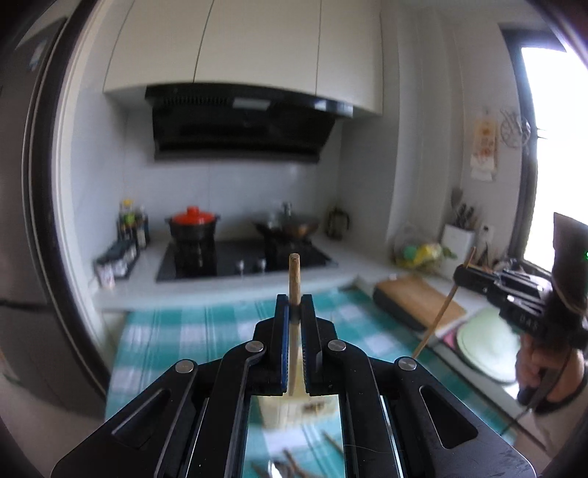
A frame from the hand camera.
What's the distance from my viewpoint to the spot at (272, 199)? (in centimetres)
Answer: 127.2
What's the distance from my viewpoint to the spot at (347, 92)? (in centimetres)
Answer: 84.0
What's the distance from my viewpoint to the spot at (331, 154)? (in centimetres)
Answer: 131.2
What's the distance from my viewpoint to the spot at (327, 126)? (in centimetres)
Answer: 104.4
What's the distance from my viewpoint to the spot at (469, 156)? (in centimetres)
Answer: 81.7
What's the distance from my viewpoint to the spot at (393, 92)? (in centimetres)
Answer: 84.1
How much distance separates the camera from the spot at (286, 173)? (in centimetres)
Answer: 125.3
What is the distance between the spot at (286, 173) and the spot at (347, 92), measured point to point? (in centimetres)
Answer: 57.2
